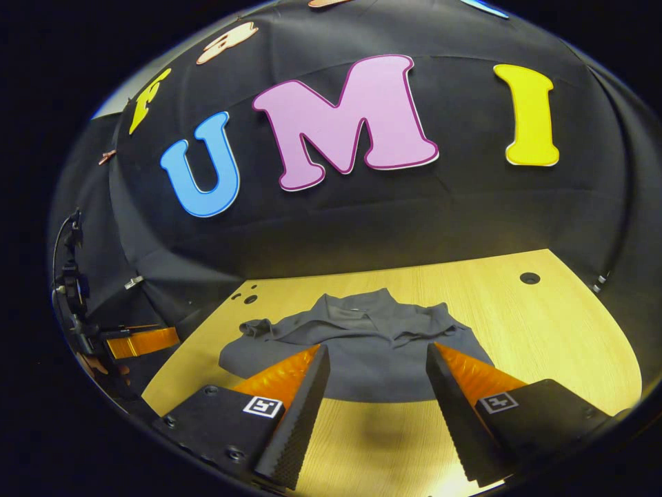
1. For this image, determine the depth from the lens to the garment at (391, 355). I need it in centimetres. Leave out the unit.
34.2
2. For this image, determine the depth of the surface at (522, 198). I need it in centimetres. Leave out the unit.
38.6
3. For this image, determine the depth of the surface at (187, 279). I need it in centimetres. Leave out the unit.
83.4
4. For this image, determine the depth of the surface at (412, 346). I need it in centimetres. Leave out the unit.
34.2
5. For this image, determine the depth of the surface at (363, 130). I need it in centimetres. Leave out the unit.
39.9
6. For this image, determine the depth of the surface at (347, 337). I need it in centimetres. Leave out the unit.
43.7
